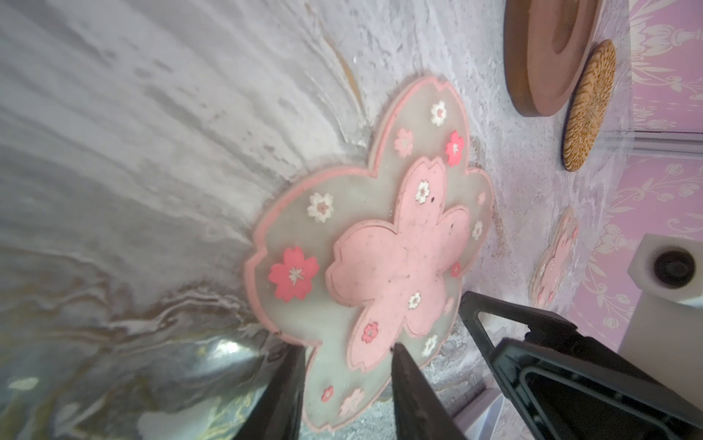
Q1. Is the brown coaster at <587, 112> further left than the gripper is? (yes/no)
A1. no

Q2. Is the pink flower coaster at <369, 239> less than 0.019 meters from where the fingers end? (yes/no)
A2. no

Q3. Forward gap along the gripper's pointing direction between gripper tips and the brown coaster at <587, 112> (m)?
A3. 0.181 meters

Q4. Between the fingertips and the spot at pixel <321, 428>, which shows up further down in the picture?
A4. the spot at pixel <321, 428>

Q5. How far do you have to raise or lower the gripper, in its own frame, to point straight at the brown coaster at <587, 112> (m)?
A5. 0.065 meters up

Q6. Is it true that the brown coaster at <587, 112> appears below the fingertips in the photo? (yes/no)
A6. no

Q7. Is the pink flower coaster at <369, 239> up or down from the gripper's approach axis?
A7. up

